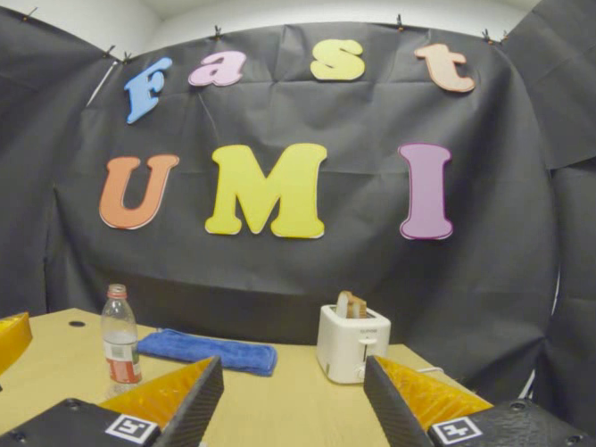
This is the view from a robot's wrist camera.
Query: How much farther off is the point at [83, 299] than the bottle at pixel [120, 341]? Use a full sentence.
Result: The distance from the camera to the point at [83, 299] exceeds that to the bottle at pixel [120, 341] by 48.0cm.
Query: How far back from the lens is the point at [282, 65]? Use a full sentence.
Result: The point at [282, 65] appears at a camera distance of 94.7cm.
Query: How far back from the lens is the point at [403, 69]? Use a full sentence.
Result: In camera coordinates, the point at [403, 69] has a depth of 85.5cm.
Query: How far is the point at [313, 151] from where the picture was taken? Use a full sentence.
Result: The point at [313, 151] sits 84.0cm from the camera.
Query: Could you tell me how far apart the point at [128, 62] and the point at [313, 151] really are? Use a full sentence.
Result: The distance separating the point at [128, 62] and the point at [313, 151] is roughly 124.5cm.
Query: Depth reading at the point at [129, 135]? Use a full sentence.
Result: From the lens, the point at [129, 135] is about 95.6cm away.
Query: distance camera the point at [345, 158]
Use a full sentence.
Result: The depth of the point at [345, 158] is 81.6cm.
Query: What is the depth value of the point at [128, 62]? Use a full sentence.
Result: In camera coordinates, the point at [128, 62] has a depth of 109.6cm.
